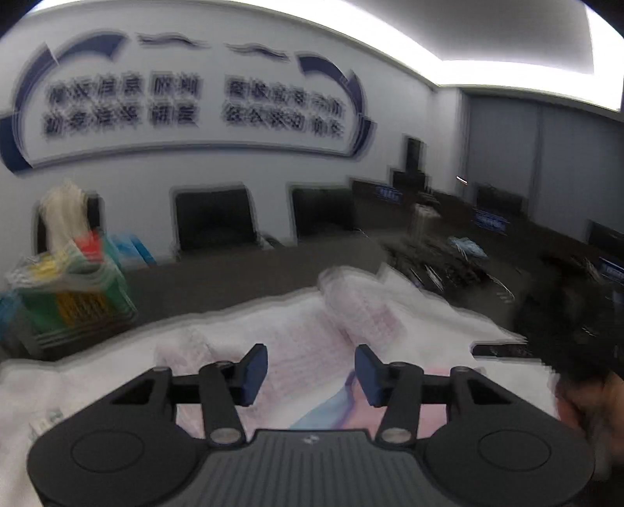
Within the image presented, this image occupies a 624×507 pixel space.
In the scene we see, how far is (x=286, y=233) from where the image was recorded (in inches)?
119.38

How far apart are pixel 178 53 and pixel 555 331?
9.628 ft

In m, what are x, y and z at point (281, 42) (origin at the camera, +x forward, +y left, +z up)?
(2.105, 0.299, 2.346)

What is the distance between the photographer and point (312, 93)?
8.353 feet

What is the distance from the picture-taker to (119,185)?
187.8 centimetres

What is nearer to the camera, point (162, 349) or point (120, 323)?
point (162, 349)

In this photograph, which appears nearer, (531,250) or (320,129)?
(531,250)

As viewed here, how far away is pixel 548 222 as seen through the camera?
9.270ft

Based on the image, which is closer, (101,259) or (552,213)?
(101,259)

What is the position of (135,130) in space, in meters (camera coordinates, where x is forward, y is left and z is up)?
(1.784, 1.418, 1.225)

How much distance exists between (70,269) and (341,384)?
58.3 cm

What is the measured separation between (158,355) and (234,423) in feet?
1.36

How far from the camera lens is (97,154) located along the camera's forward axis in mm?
1664

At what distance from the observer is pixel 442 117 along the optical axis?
347.8 cm

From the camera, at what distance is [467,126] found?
11.325 ft

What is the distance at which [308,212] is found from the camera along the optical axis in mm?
1696

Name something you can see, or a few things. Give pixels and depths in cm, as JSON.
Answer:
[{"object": "pale patterned pink garment", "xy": [351, 312], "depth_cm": 57.7}, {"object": "white fluffy blanket", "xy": [116, 374], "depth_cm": 40.0}, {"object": "dark table", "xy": [233, 281], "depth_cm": 80.9}, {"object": "green shopping bag", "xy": [70, 300], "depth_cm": 45.6}]

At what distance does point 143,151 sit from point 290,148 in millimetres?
1420
